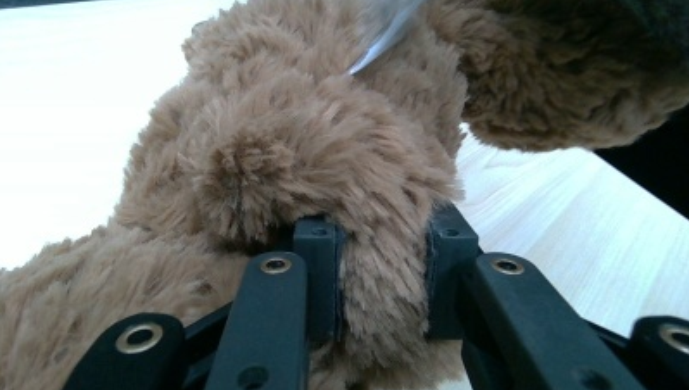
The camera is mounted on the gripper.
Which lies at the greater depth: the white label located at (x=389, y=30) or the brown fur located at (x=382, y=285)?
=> The white label is further away.
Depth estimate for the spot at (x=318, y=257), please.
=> 7.9 centimeters from the camera.
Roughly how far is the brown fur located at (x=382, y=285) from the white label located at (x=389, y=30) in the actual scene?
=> Close to 7.5 centimeters.
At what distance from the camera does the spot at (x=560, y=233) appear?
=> Around 30.9 centimeters.
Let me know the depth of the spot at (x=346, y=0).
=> I'd estimate 11.8 centimeters.
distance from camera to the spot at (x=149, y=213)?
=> 9.5 centimeters or so.
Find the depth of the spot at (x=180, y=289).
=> Somewhere near 8.4 centimeters.
